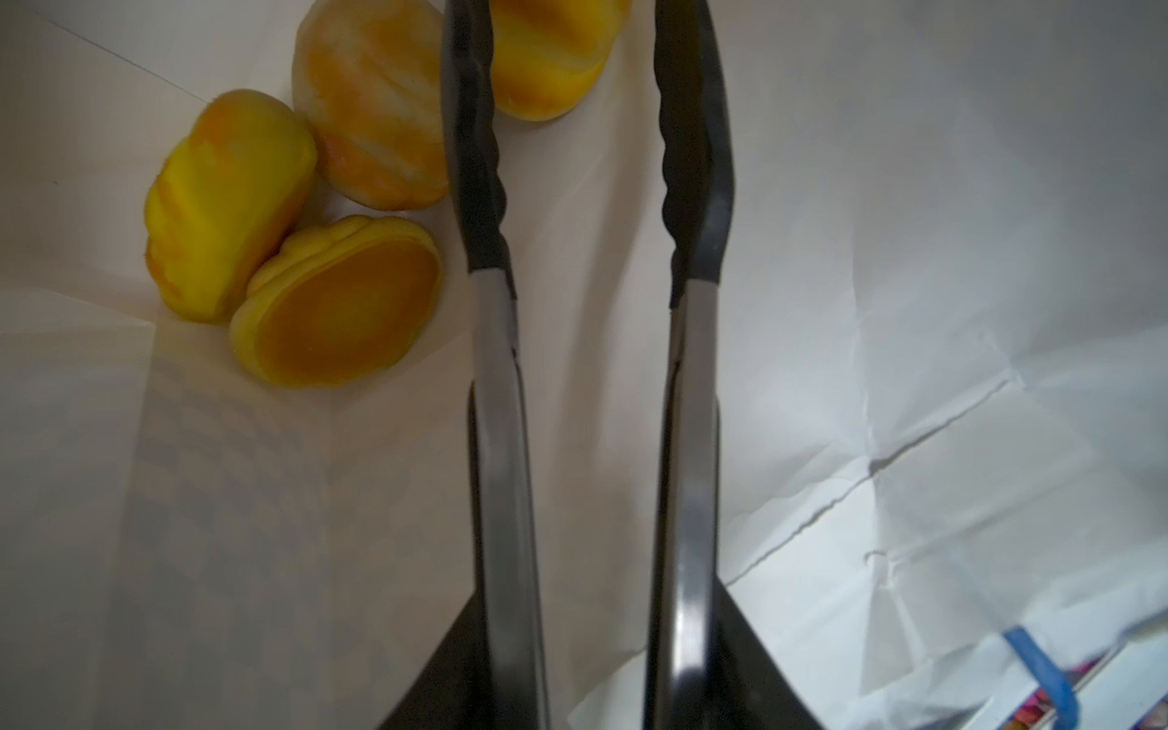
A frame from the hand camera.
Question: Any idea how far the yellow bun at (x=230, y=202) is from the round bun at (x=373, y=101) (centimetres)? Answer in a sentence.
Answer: The distance of the yellow bun at (x=230, y=202) from the round bun at (x=373, y=101) is about 7.5 cm.

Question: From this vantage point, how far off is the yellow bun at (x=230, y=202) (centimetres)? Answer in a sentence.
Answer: The yellow bun at (x=230, y=202) appears at a camera distance of 18.0 cm.

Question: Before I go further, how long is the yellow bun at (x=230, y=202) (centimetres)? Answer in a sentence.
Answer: The maximum extent of the yellow bun at (x=230, y=202) is roughly 10.3 cm.

